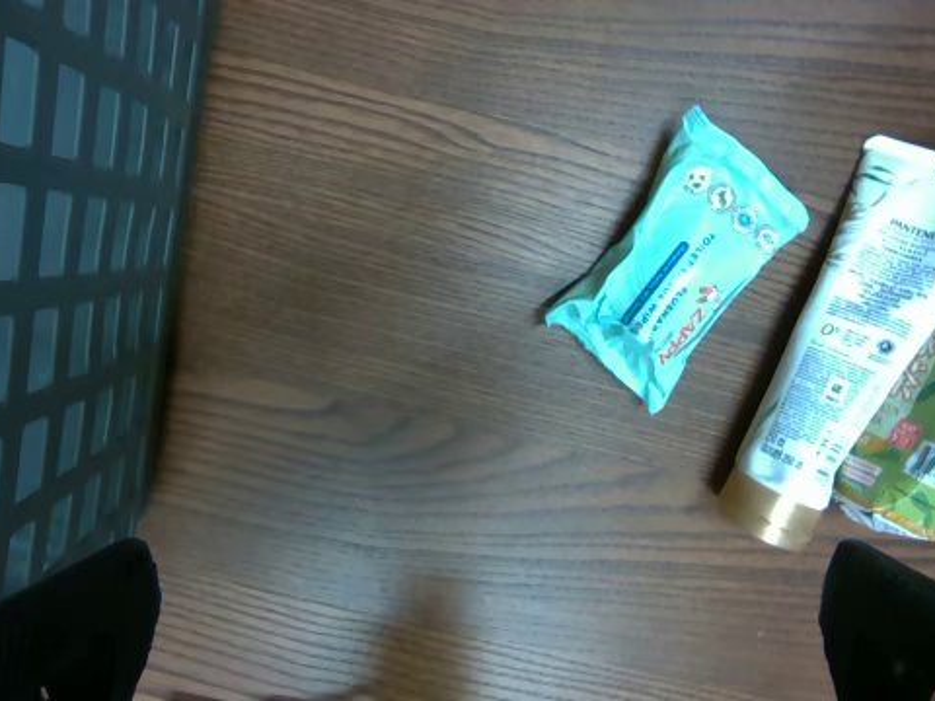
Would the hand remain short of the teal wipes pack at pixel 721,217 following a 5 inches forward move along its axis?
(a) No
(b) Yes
b
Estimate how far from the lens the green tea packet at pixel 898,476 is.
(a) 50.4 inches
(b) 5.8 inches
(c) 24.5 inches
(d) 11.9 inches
d
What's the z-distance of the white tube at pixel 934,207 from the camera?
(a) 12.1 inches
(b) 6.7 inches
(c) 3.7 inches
a
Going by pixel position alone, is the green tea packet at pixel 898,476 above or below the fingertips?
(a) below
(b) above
b
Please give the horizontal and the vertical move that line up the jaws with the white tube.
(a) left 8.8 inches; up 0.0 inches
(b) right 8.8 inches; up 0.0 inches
b
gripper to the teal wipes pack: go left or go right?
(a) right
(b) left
a
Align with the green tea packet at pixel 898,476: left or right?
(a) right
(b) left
a
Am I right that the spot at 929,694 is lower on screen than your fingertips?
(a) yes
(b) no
a
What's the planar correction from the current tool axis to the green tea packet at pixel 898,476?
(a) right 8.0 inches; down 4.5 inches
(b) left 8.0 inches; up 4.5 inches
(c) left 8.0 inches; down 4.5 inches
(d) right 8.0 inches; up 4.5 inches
a
